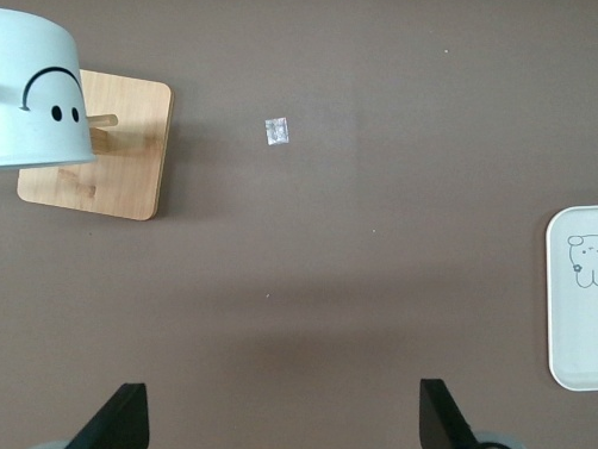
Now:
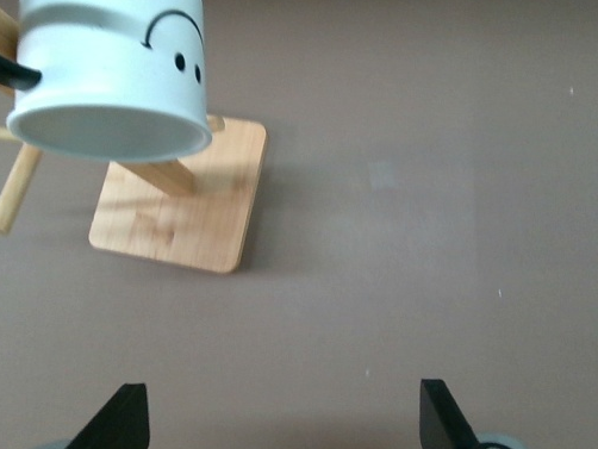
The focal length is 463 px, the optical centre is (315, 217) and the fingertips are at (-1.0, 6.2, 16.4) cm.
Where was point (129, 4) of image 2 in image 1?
[2, 76]
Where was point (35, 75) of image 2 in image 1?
out of view
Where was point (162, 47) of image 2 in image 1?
[39, 105]
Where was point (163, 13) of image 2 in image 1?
[35, 76]
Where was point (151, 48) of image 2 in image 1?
[29, 109]
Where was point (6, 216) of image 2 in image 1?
out of view
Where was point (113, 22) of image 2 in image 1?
out of view
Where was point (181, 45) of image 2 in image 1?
[56, 98]
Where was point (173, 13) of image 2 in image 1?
[44, 72]
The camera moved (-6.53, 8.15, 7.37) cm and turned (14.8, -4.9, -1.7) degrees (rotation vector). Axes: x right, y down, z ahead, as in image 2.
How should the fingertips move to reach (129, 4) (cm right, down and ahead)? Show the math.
Same point in image 1: (2, 76)
Lens distortion: small
With the camera's turn undone = (2, 76) rotated by (-14.8, 4.9, 1.7) degrees = (71, 196)
Disparity in y = 196 − 4 = 192 px
Pixels from centre = 196 − 217 = -21 px
Depth = (focal length × move down − pixels from centre × move ahead) / disparity = (463 × 8.15 − (-21) × 7.37) / 192 = (3773.45 − (-154.77)) / 192 = 3928.22 / 192 = 20.5 cm
Right of the camera ≈ -8.3 cm
Down from the camera ≈ -9.5 cm
From the fingertips = (right, down, depth) − fingertips = (-8.3, -9.5, 20.5) − (-1.0, 6.2, 16.4) = (-7.3, -15.7, 4.1) cm
Is that point where the fingertips would close? no
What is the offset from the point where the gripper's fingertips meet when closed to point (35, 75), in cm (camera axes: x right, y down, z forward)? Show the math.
Same point in image 1: out of view, so can't triangulate
Depth by eye ≈ 19.5 cm
Right of the camera ≈ -12.0 cm
Down from the camera ≈ -6.0 cm
From the fingertips = (right, down, depth) − fingertips = (-12.0, -6.0, 19.5) − (-1.0, 6.2, 16.4) = (-11.0, -12.2, 3.1) cm
Is that point where the fingertips would close? no
